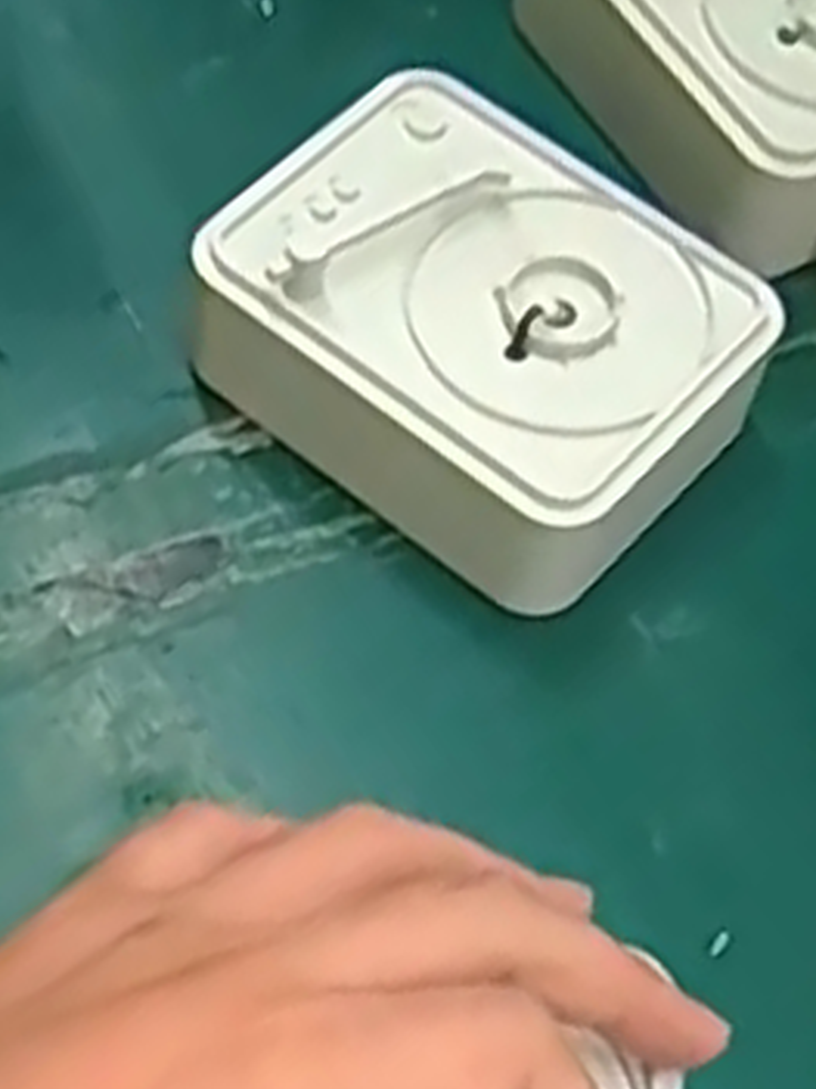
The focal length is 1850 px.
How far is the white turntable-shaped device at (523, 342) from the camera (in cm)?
47.3
